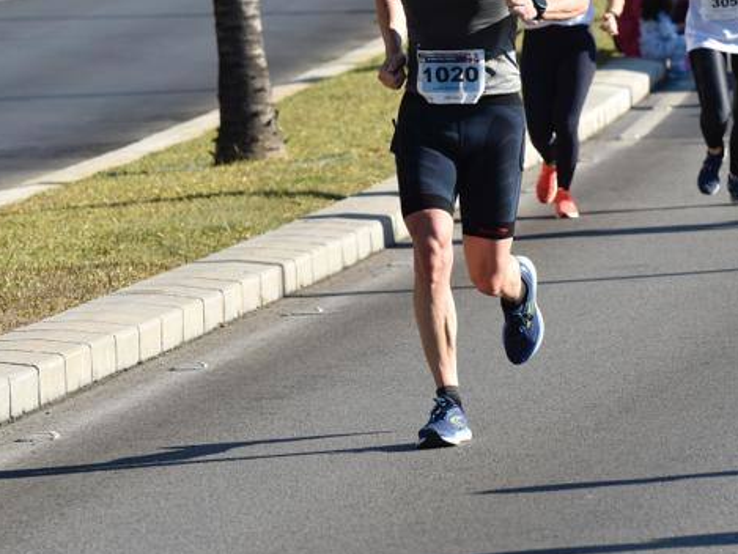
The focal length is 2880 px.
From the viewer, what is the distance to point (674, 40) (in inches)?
921

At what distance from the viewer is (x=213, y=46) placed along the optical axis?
26.8 meters

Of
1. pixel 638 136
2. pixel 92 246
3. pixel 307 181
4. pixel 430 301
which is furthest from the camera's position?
pixel 638 136

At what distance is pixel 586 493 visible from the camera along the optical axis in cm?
849

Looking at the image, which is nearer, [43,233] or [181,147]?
[43,233]

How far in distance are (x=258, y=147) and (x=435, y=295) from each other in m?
8.68

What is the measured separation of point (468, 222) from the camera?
31.7ft

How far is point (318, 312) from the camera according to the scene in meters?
12.5

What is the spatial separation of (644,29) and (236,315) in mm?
11565

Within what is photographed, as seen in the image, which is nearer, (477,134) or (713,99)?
(477,134)

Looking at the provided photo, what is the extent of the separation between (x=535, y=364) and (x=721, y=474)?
2272 millimetres

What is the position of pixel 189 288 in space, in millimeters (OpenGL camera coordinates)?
(-757, -49, -12237)

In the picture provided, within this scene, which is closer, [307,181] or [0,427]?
[0,427]

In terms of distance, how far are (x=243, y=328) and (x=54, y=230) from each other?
2847mm

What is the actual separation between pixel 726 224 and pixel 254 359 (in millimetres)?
4349

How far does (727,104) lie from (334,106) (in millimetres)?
6035

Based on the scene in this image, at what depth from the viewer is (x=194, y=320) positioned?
38.9 feet

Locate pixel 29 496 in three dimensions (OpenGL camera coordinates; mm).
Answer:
(-1030, -665, -8844)

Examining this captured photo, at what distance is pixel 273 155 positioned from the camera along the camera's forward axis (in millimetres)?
17963

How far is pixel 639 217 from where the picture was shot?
50.3 feet

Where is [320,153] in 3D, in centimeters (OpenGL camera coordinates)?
(-31, 77, -1806)

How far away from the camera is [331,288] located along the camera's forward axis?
13.2 m

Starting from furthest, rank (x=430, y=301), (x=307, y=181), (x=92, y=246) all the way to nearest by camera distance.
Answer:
(x=307, y=181) > (x=92, y=246) > (x=430, y=301)
